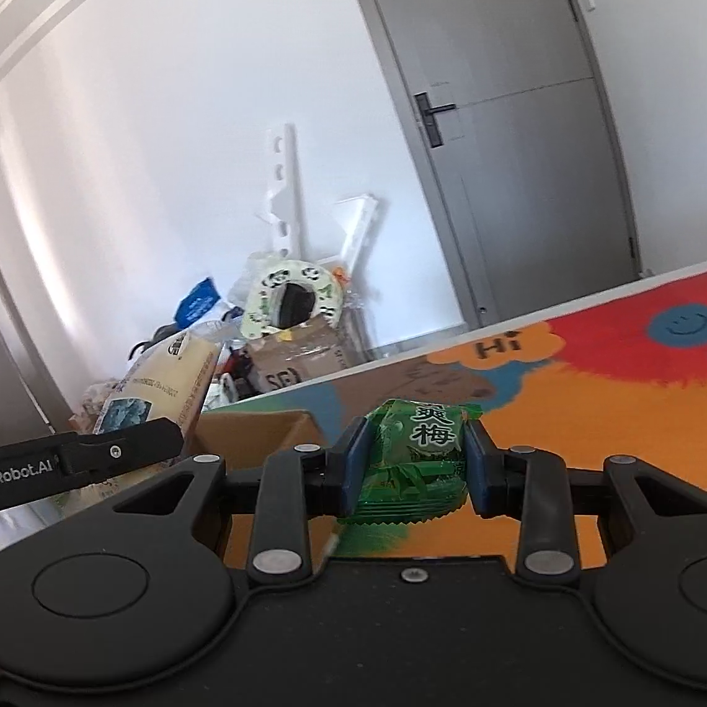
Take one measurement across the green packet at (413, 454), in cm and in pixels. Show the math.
True span ≈ 3.7 cm
Edge pixels: (401, 523), (423, 401)
Apparent span = sqrt((423 - 401)^2 + (523 - 401)^2) = 124 px
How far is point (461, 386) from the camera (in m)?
0.488
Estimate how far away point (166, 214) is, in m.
1.917
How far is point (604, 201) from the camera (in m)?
1.875
